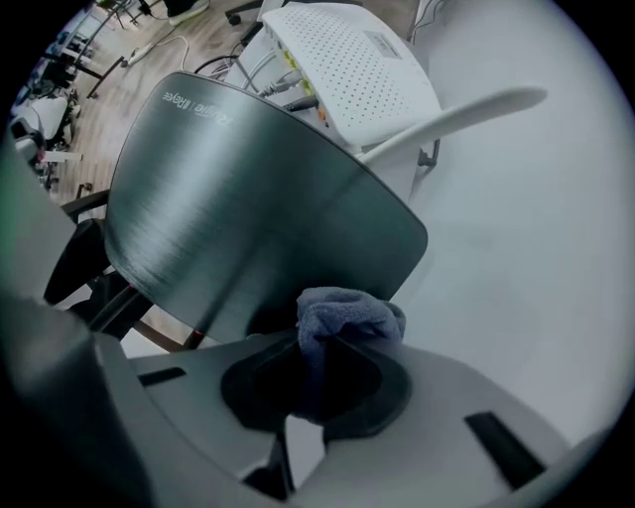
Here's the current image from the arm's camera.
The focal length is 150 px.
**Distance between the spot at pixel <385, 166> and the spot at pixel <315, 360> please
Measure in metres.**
0.172

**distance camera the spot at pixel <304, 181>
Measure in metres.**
0.077

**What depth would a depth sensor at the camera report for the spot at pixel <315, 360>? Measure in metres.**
0.082

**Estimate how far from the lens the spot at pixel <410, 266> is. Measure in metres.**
0.103

